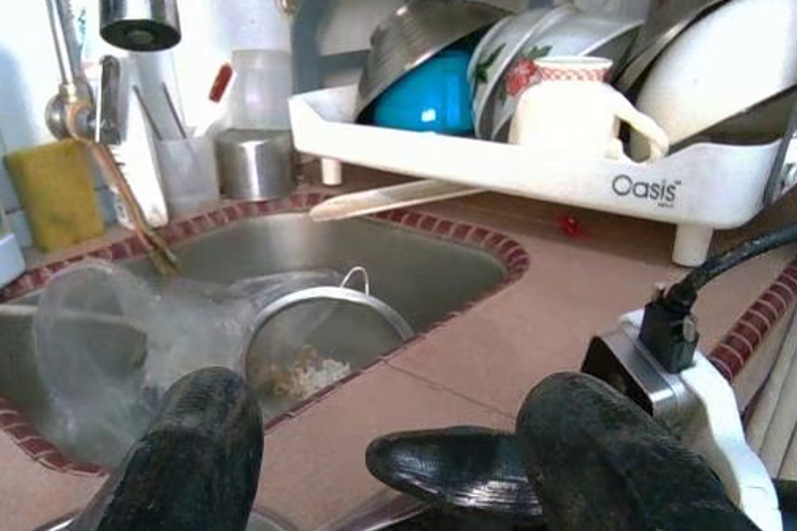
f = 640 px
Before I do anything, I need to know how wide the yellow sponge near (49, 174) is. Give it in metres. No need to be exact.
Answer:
0.06
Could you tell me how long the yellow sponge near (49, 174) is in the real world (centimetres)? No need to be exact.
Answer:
9
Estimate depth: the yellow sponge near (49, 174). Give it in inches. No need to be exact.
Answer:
23
